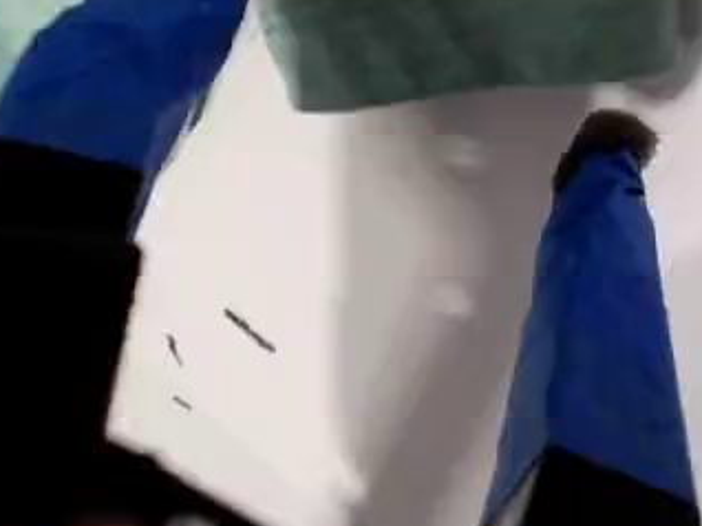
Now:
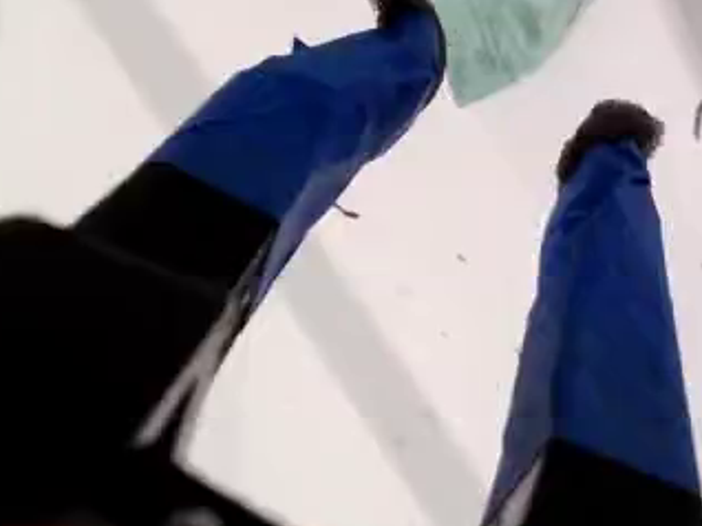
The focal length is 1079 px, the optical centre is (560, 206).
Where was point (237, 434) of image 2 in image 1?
out of view
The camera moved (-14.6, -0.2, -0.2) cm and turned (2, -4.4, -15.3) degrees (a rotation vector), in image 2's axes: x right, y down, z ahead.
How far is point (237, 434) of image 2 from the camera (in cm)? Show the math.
Match in image 1: out of view, so can't triangulate
Depth by eye: about 40.9 cm
